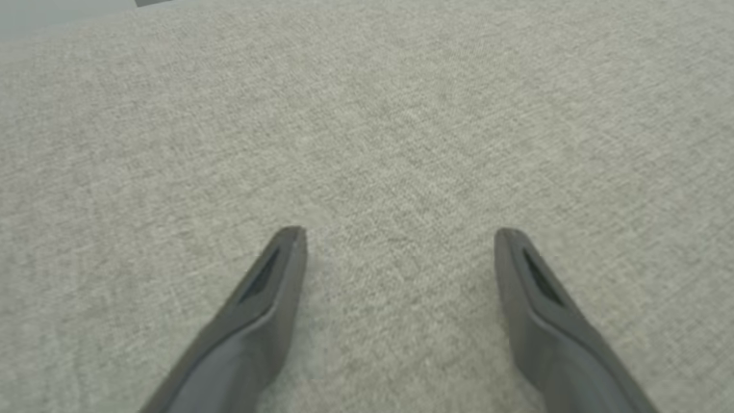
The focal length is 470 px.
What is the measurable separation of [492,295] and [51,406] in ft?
0.28

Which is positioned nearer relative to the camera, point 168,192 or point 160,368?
point 160,368

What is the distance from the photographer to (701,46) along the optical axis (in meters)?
0.18

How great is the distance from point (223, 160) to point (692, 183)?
0.421 ft

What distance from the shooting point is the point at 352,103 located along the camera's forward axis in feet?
0.50

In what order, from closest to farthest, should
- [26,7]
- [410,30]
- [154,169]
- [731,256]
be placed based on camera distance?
[731,256] < [154,169] < [410,30] < [26,7]

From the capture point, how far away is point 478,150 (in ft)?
0.44

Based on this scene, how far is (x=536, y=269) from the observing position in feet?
0.30

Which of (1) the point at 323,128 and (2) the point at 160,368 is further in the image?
(1) the point at 323,128

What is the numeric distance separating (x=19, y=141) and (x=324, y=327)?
11.6 centimetres

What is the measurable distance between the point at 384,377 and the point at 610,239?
6.4cm

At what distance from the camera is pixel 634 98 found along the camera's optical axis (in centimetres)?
15.2

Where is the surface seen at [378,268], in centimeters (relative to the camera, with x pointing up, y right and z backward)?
(-1.4, 0.3, -10.4)

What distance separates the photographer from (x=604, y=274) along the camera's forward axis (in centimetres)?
10.2

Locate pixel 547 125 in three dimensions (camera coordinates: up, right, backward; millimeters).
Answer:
(25, 55, -141)

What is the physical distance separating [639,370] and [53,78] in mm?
204

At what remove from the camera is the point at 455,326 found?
0.09m

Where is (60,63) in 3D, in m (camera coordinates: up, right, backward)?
(0.056, -0.118, -0.185)

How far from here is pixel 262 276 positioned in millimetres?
91

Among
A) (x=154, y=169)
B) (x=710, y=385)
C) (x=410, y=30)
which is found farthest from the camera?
(x=410, y=30)

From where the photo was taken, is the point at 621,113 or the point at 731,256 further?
the point at 621,113

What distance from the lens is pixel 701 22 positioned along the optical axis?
197mm

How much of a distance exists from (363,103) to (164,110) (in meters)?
0.06
